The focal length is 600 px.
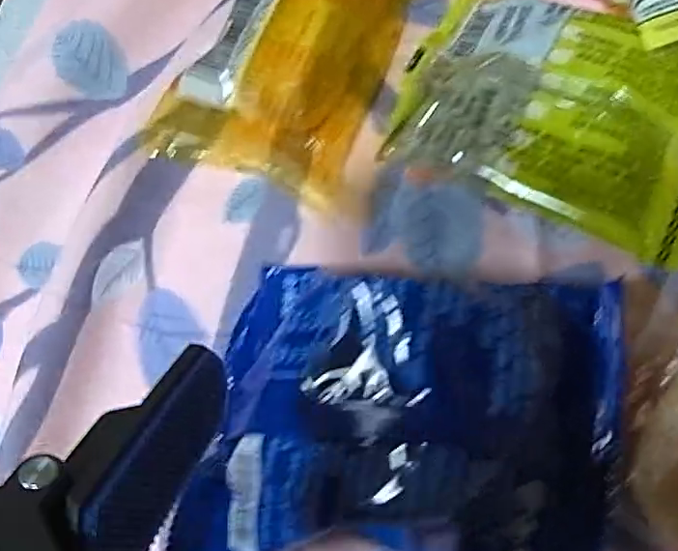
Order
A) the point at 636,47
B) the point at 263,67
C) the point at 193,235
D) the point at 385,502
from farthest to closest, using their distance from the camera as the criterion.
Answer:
the point at 193,235 > the point at 263,67 > the point at 636,47 > the point at 385,502

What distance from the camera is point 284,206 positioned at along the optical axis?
7.57 inches

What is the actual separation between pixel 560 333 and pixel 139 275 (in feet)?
0.45

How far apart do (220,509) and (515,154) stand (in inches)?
4.80

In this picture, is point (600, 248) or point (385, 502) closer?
point (385, 502)

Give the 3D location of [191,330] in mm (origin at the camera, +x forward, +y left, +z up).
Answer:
(189, 48, -18)

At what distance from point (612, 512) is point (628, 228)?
0.08 meters

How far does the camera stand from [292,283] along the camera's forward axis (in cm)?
16.1

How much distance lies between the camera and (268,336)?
155mm

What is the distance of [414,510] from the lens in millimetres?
115

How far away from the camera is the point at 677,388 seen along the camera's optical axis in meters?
0.12

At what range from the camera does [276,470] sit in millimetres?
133

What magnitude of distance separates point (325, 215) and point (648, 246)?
0.10 meters

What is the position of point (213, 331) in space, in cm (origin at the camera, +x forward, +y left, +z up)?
(18.7, 4.0, -1.8)

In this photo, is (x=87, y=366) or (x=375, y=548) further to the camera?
(x=87, y=366)

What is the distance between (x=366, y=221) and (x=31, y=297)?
5.31 inches

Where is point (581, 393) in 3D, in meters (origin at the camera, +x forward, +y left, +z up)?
(0.127, -0.054, -0.029)

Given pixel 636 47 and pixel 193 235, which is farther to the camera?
pixel 193 235

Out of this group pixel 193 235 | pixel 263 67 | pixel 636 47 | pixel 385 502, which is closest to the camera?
pixel 385 502

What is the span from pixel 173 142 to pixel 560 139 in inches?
5.06

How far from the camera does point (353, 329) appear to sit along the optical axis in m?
0.14

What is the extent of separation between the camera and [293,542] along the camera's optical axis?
0.422 feet

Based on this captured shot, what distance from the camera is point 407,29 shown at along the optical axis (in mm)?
200
